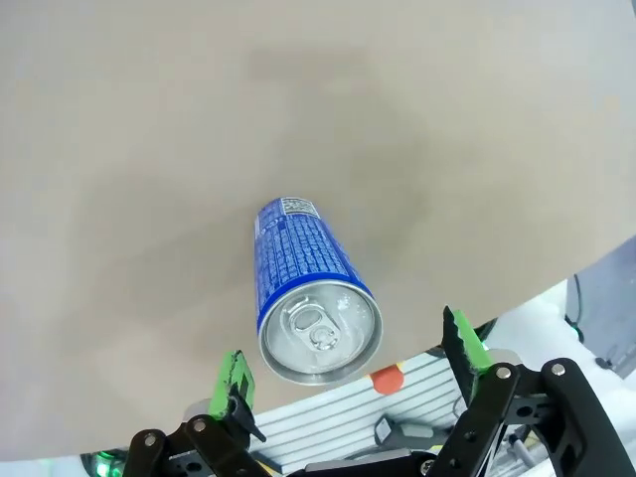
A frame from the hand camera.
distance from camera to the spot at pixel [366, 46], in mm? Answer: 219 mm
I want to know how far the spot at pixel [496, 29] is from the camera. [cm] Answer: 22.5 cm
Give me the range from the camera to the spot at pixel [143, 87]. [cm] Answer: 20.4 cm
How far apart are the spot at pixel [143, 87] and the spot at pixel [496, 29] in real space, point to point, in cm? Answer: 26.6 cm
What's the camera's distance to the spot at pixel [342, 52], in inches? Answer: 8.6 in
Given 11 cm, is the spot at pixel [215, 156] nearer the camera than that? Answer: No
